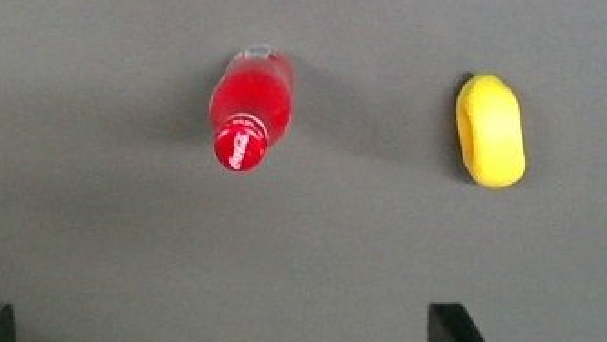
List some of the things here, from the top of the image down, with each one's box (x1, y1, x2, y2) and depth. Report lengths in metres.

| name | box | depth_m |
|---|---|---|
| red bottle | [209, 45, 293, 171] | 0.397 |
| yellow object | [456, 75, 525, 187] | 0.506 |

